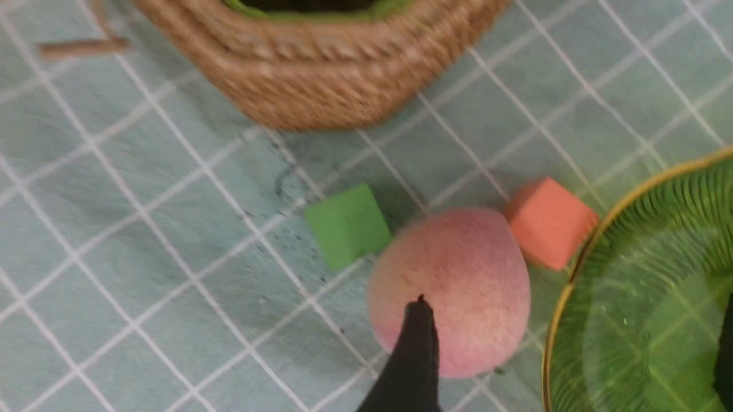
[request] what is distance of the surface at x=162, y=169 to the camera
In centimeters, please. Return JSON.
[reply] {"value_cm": 28.0}
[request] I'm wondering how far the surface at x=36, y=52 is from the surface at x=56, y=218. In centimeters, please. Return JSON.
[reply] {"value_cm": 9.3}
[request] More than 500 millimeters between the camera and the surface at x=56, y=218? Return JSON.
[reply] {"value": false}
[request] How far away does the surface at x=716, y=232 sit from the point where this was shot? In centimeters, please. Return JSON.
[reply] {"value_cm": 30.4}
